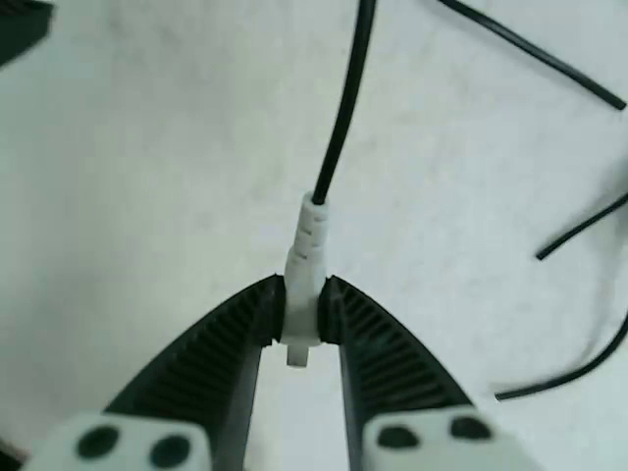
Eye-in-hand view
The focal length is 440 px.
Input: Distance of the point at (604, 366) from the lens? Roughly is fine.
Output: 10 inches
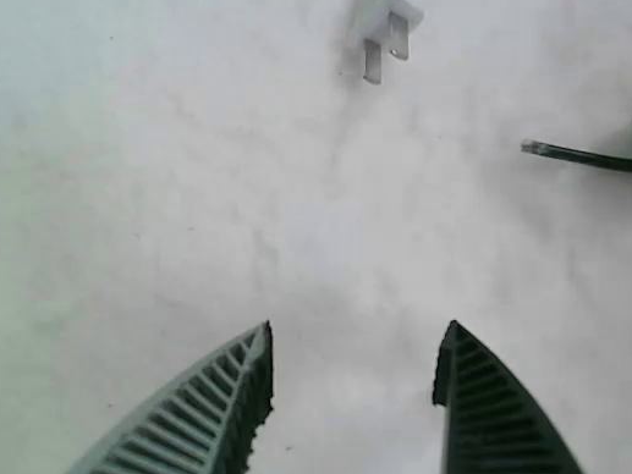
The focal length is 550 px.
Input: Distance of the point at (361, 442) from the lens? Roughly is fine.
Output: 6 inches
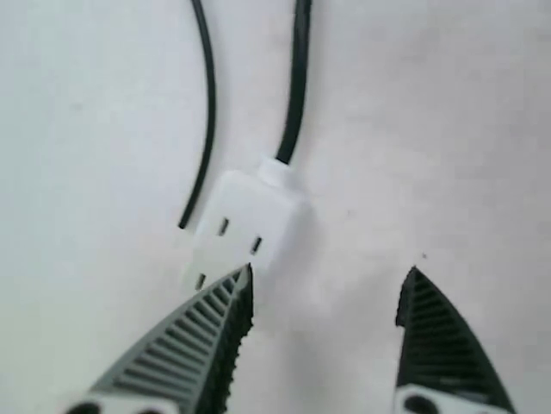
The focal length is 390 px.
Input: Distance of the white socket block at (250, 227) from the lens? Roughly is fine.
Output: 5 inches
